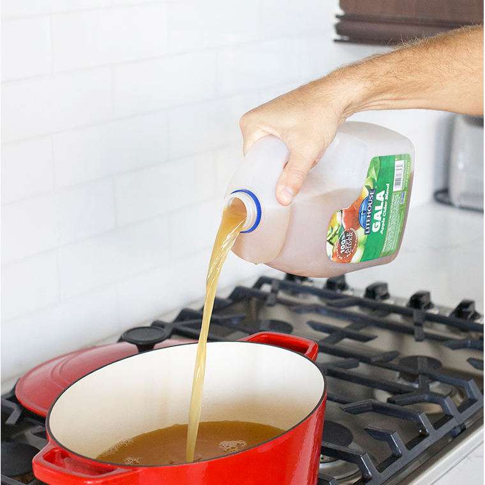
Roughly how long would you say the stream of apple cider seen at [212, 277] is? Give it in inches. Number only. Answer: 10.6
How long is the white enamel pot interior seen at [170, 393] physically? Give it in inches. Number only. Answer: 11.6
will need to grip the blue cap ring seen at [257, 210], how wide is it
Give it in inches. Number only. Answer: 1.5
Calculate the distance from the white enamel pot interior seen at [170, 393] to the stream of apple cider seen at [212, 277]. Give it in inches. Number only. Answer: 6.0
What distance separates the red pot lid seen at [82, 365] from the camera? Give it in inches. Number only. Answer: 49.2
